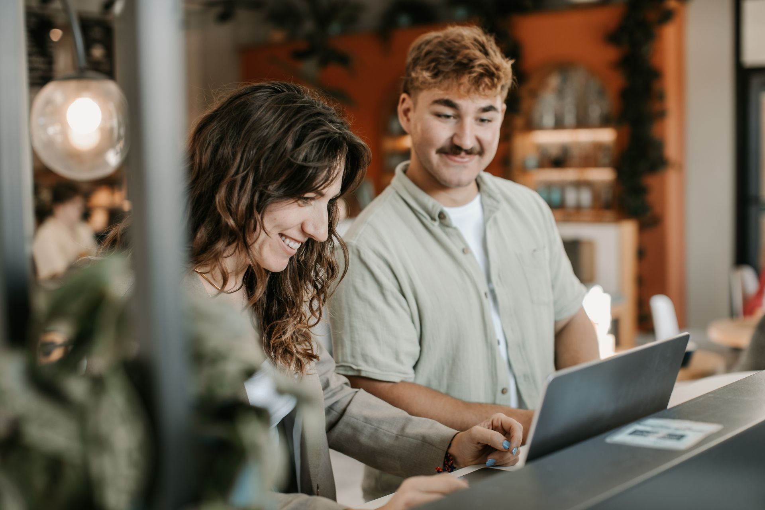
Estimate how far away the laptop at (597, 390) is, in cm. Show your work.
Endpoints: (525, 461), (688, 335)
Physical size ~ 28.3 cm
Apparent size = sqrt((688 - 525)**2 + (461 - 335)**2) = 206 px
Focal length ~ 750 px
Distance = focal length * physical size / apparent size = 750 * 28.3 / 206 = 103.0 cm
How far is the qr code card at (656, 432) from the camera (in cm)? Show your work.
Endpoints: (605, 441), (722, 427)
Physical size ~ 16.5 cm
Apparent size = sqrt((722 - 605)**2 + (441 - 427)**2) = 118 px
Distance = focal length * physical size / apparent size = 750 * 16.5 / 118 = 104.9 cm
